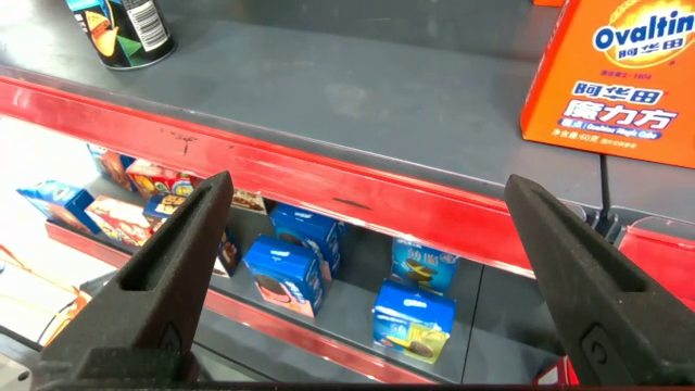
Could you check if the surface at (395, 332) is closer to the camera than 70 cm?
Yes
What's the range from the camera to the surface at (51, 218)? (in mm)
Roughly 742 mm from the viewpoint.
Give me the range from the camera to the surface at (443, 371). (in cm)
50.4 cm, roughly.
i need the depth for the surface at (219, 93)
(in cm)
27.9 cm.
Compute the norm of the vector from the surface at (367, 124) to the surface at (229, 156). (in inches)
approx 4.1 in
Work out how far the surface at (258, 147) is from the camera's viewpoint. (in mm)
Close to 244 mm.
